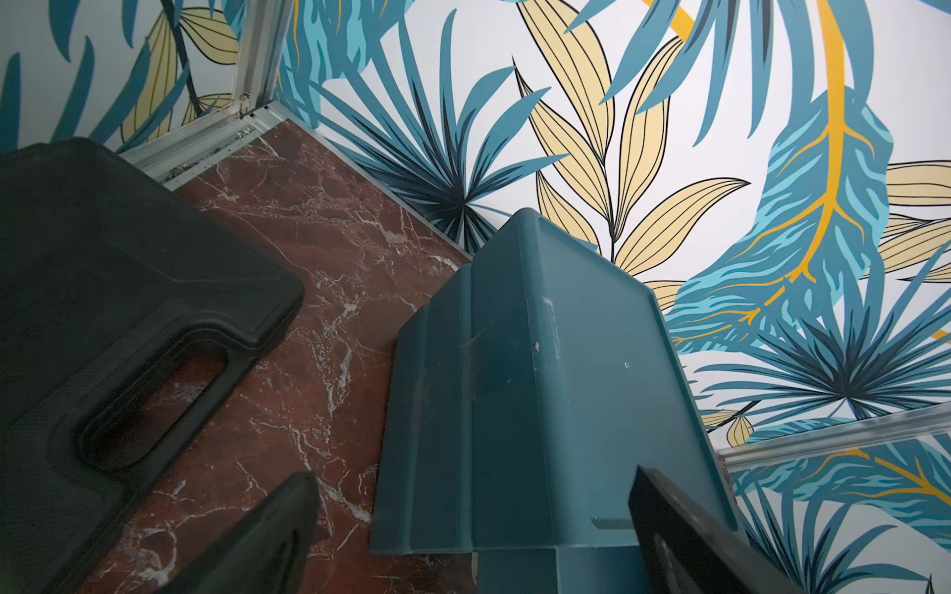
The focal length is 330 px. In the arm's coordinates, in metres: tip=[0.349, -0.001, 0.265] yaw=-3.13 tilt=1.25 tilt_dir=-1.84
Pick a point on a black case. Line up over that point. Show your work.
Black case: at (130, 285)
Spot straight below the gripper: (262, 544)
Gap right in the picture ≈ -0.138 m
Gap up in the picture ≈ 0.121 m
Picture right, in the arm's axes = (cos(yaw), sin(yaw)) = (cos(-3.13), sin(-3.13)) = (-1.000, -0.012)
Picture up, in the arm's axes = (-sin(yaw), cos(yaw)) = (0.012, -1.000)
Move = gap right × picture right + gap up × picture up = -0.138 × (-1.000, -0.012) + 0.121 × (0.012, -1.000) = (0.139, -0.119) m
New position = tip + move = (0.349, -0.001) + (0.139, -0.119) = (0.488, -0.120) m
Length of the move = √(0.139² + (-0.119)²) = 0.183 m
Lined up before moving (within 0.02 m)? 0.183 ≥ 0.02, so no
